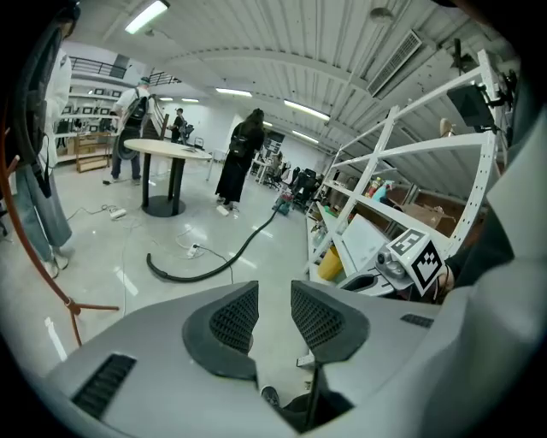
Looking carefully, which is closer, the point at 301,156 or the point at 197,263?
the point at 197,263

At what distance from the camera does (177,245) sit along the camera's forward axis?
1.020 m

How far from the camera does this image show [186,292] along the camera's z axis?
73.9cm

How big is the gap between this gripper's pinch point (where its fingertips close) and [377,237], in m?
0.796

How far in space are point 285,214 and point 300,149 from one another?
444.3 cm

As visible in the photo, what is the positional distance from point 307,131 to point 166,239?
6245mm

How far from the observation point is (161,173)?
83.85 inches

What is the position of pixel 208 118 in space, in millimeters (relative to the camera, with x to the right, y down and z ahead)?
(-3142, -4704, 4801)

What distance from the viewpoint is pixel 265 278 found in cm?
117.1

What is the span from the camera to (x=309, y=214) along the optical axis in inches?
124.10

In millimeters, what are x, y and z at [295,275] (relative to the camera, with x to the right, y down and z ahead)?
(233, 645, 1372)

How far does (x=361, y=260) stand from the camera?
0.682 metres

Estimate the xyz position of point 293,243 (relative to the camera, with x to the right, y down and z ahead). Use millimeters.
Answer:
(296, 399, 1974)

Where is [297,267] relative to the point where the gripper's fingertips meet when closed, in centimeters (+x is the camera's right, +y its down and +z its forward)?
(26.5, 55.2, 139.3)

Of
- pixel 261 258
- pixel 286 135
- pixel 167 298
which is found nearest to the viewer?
pixel 167 298

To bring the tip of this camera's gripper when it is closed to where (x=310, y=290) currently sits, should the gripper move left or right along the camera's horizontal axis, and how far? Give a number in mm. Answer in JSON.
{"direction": "right", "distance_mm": 19}

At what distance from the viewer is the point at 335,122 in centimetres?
310.8

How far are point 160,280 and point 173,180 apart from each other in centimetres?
135.0

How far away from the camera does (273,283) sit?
45.46 inches

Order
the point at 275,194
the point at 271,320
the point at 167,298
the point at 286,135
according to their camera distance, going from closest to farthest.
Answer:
the point at 167,298 < the point at 271,320 < the point at 275,194 < the point at 286,135

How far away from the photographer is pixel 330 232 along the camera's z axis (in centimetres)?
129.9

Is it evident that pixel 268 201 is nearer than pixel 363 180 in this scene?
No

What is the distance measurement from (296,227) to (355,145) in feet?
6.216

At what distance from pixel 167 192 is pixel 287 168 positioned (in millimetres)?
3894

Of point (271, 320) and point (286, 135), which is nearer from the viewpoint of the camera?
point (271, 320)

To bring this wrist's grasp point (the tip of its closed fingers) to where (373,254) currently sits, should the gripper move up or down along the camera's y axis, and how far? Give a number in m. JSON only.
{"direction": "down", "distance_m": 0.154}

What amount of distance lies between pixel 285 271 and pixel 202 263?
864mm
